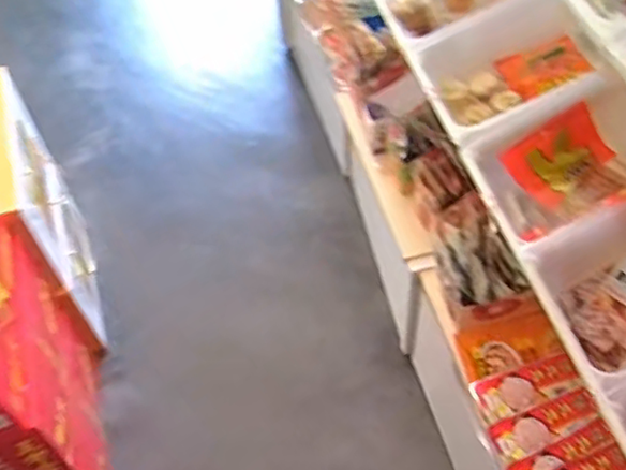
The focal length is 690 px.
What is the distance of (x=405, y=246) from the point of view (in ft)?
3.948

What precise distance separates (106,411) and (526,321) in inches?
34.15

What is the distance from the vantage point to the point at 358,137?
133.9 cm

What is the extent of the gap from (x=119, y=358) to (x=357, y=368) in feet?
1.586

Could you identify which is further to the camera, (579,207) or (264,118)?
(264,118)

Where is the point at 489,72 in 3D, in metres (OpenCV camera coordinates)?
(0.277, -0.255, 1.061)

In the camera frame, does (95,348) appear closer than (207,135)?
Yes

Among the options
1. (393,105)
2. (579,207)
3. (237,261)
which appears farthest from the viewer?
(237,261)

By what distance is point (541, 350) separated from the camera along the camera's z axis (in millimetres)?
1010

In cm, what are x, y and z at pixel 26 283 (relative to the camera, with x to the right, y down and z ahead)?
(-42.8, 7.6, 112.3)

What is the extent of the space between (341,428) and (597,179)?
71.0 cm

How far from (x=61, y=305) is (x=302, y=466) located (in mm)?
524

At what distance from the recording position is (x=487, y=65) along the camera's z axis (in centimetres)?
105.7

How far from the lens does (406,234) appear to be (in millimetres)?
1204

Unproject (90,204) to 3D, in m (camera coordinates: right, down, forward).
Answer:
(-0.474, -0.065, 1.592)

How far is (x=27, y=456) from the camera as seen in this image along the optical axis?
101.5 centimetres

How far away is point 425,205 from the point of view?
1.117 m

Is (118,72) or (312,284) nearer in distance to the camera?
(312,284)

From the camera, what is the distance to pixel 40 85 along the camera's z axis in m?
2.011

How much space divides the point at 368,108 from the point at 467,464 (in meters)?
0.664

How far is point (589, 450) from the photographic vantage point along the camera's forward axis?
0.915 metres

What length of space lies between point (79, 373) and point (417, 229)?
25.88 inches

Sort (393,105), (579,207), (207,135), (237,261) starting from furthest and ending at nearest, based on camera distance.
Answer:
(207,135)
(237,261)
(393,105)
(579,207)
